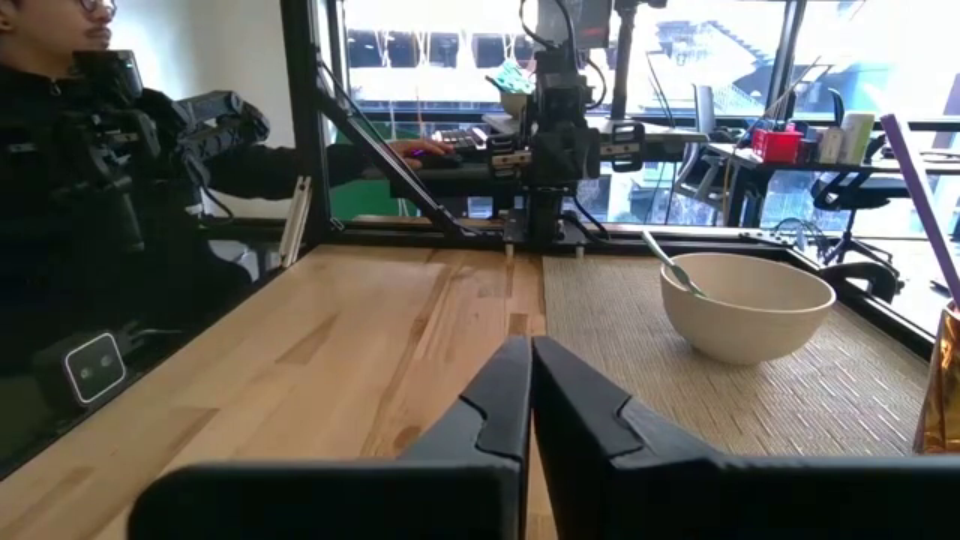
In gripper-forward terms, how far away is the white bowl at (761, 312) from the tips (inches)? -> roughly 10.6 inches
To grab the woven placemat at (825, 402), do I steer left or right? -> right
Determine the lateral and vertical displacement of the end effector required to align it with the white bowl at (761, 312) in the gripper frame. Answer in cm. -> right 21.6 centimeters / down 11.7 centimeters
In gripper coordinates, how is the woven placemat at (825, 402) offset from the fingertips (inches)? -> right 10.8 inches / down 7.5 inches / forward 9.7 inches
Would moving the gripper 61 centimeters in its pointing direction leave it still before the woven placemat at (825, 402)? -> no
